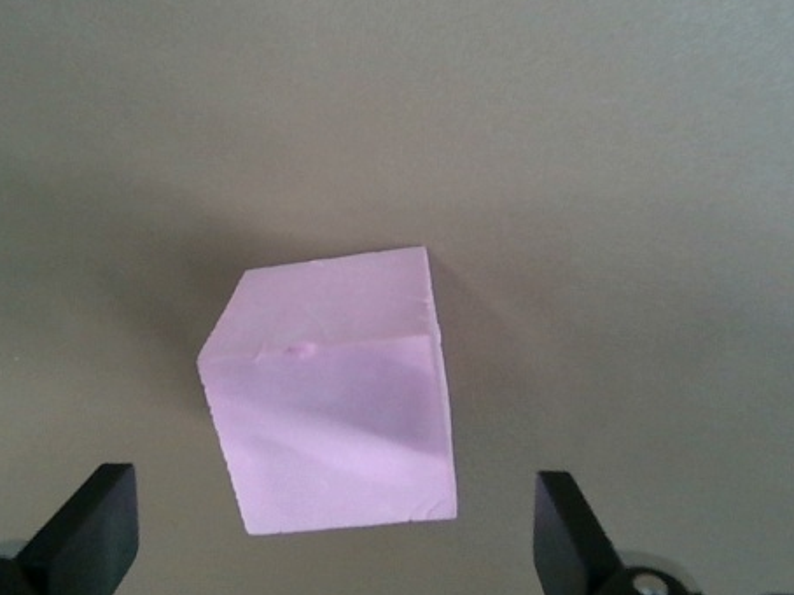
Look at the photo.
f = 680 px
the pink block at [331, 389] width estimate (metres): 0.061
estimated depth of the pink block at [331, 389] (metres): 0.169
